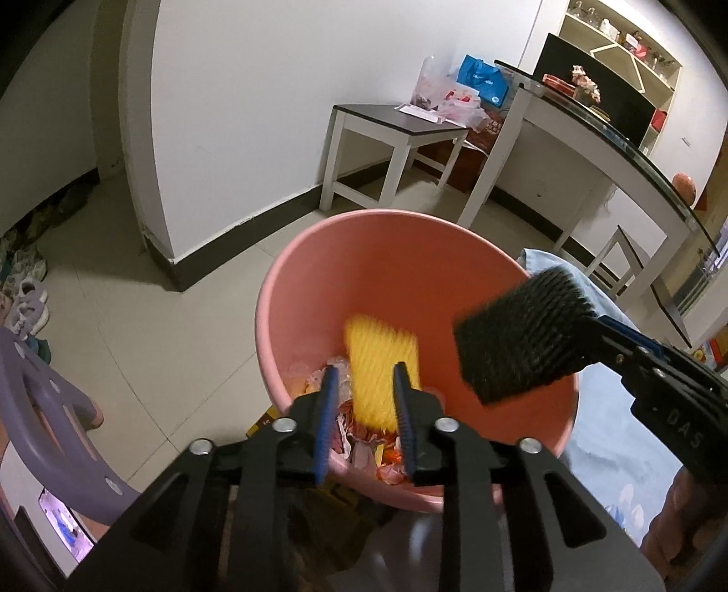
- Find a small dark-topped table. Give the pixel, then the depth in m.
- (401, 128), 0.76 meters
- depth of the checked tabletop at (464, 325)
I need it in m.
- Checked tabletop not visible.
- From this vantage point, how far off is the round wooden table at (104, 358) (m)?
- Not in this picture.
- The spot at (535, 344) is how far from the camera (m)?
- 0.13 meters.
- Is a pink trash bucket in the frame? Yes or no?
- Yes.
